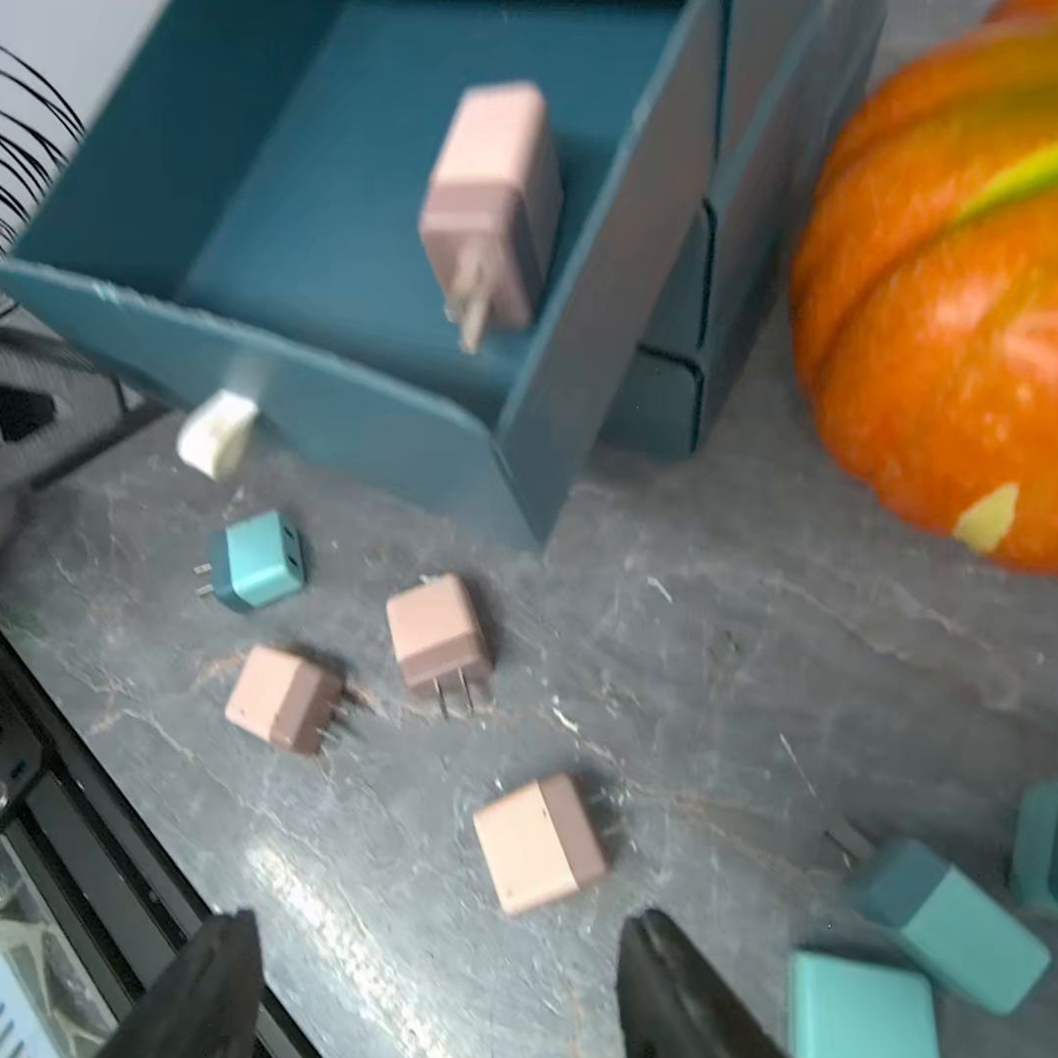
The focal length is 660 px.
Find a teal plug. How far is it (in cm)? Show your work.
Pixel: (966, 941)
Edges: (899, 946), (962, 873)
Span in the image = √((962 - 899)² + (946 - 873)²) = 96 px
Real span ≈ 3.0 cm
Depth = focal length · real span / span in the image = 660 · 3.0 / 96 = 20.6 cm
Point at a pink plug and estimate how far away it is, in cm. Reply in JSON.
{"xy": [492, 204], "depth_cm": 16.9}
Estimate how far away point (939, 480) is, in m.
0.23
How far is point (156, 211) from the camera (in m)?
0.24
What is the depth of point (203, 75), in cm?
23.6
